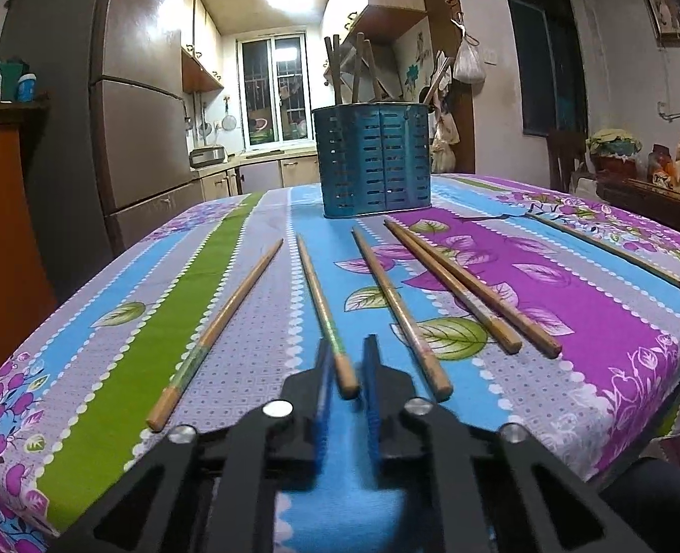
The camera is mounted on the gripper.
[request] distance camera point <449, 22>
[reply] 111.6 centimetres
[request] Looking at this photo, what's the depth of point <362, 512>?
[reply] 6.7 centimetres
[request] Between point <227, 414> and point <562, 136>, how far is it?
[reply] 210.6 centimetres
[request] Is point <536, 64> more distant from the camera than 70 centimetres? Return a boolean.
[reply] true
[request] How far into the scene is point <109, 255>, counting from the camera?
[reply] 64.0 centimetres
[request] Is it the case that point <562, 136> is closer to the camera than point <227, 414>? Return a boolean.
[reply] false
